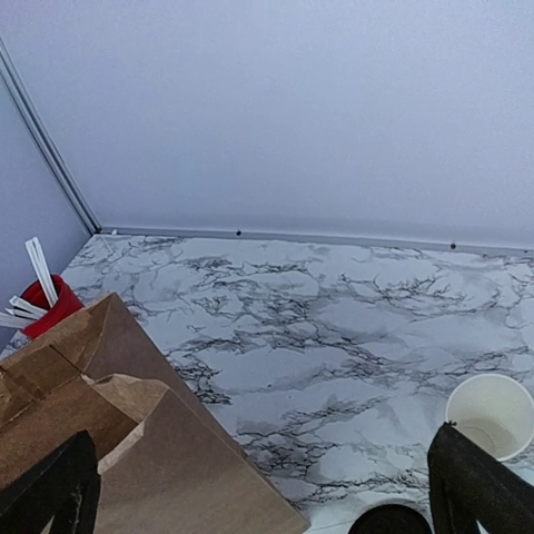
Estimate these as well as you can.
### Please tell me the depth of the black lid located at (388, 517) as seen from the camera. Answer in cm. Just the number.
30.9

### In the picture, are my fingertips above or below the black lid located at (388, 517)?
above

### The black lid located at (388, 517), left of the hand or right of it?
right

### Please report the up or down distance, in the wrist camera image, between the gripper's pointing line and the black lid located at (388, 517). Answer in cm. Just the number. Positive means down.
27.5

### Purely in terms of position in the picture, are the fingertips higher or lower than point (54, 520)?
higher

